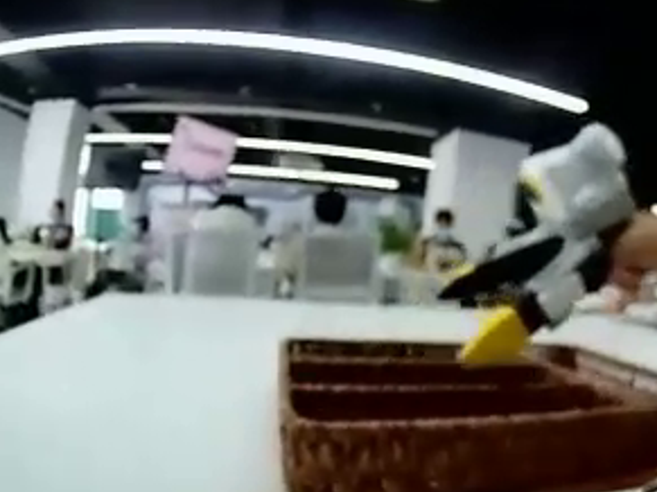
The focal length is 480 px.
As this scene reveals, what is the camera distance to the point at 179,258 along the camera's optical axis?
228.0 centimetres

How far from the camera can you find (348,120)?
483.7 centimetres

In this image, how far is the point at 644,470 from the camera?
0.257 meters

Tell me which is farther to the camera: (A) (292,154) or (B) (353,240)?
(A) (292,154)

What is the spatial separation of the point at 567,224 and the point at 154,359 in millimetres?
482

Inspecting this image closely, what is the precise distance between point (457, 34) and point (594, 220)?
324.2 centimetres

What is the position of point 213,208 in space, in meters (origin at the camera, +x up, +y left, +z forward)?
(0.201, 0.614, 2.468)

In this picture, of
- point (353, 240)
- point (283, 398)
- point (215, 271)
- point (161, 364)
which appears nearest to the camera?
point (283, 398)

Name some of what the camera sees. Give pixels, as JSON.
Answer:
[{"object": "white tabletop", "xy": [32, 459]}]

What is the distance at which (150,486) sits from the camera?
0.833ft

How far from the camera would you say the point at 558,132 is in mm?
4203

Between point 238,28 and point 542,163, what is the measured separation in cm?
386.0

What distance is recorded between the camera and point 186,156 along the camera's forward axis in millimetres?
2879

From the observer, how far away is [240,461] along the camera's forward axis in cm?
30.0

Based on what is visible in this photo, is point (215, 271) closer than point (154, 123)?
Yes

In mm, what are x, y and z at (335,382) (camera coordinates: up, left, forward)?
(-117, -3, 407)

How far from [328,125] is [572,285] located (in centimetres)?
495.7

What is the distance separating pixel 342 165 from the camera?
515.7cm
